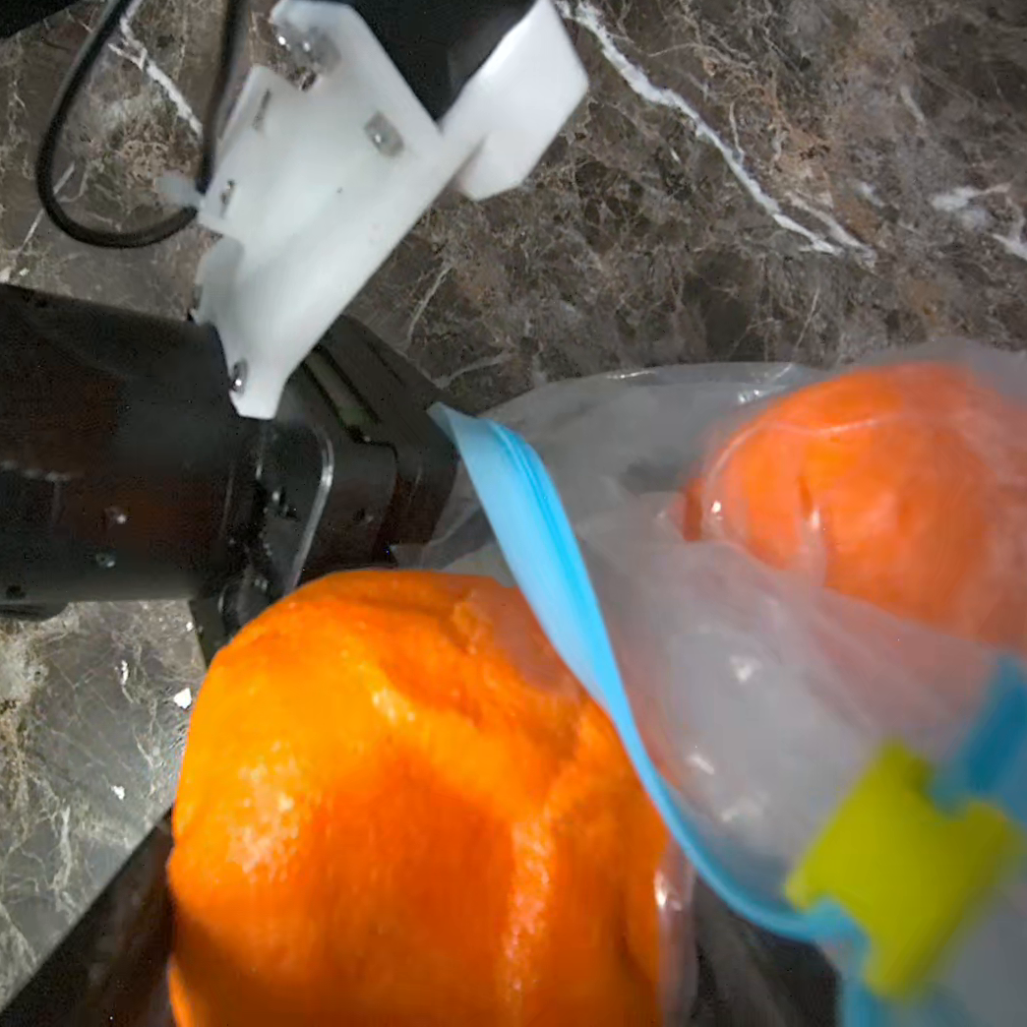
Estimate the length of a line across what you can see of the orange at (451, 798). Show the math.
Physical size ≈ 5.9 cm
Opposite edges: (177, 798), (645, 798)
Apparent size = 645 - 177 = 468 px
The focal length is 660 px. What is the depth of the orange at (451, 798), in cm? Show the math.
Distance = focal length · physical size / apparent size = 660 · 5.9 / 468 = 8.3 cm
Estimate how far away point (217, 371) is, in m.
0.132
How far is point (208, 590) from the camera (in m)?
0.135
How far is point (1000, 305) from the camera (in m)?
0.237
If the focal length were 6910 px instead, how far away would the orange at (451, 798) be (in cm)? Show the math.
Distance = focal length · physical size / apparent size = 6910 · 5.9 / 468 = 87.1 cm
